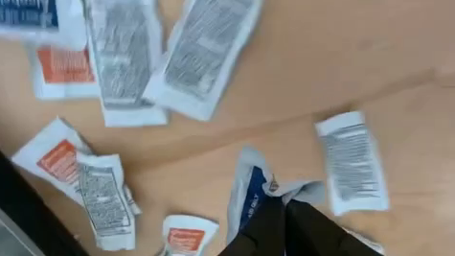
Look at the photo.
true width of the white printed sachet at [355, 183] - 2.7 cm
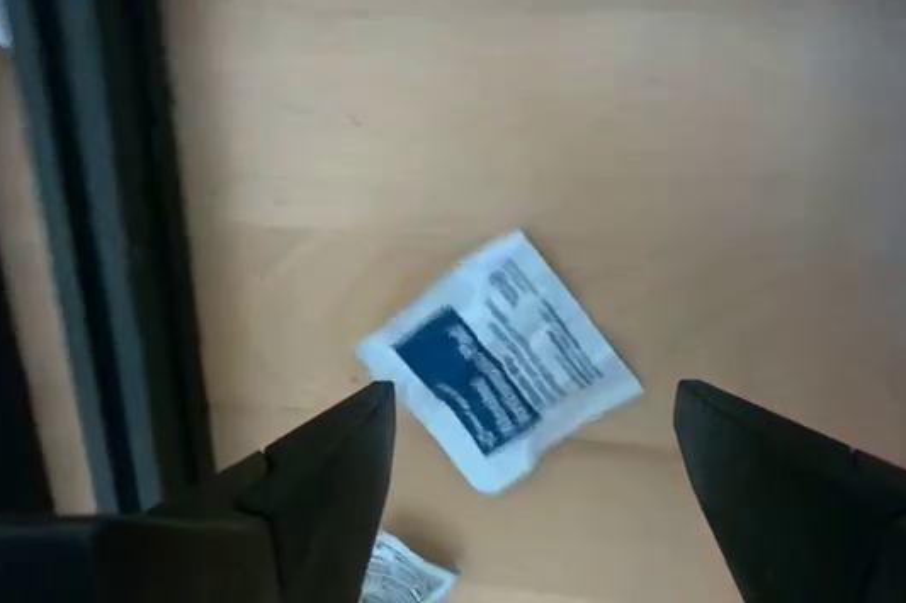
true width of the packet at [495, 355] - 4.6 cm
